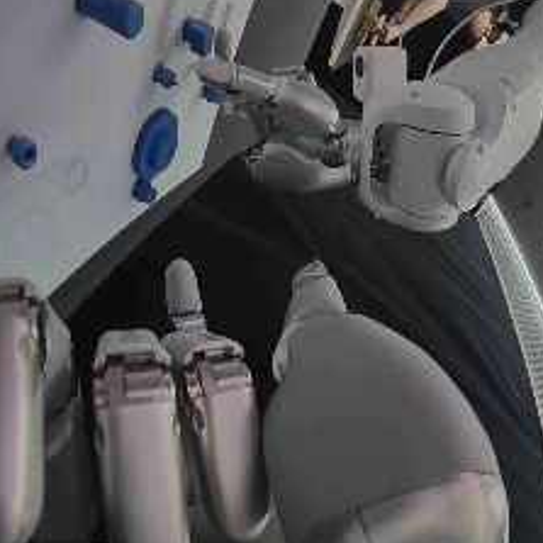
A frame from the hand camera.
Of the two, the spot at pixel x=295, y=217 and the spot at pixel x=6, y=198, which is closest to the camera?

The spot at pixel x=6, y=198.

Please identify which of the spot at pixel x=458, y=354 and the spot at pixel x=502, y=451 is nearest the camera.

The spot at pixel x=502, y=451.

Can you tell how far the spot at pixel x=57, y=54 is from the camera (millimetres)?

137 mm.

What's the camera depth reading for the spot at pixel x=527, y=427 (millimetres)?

1145 mm.

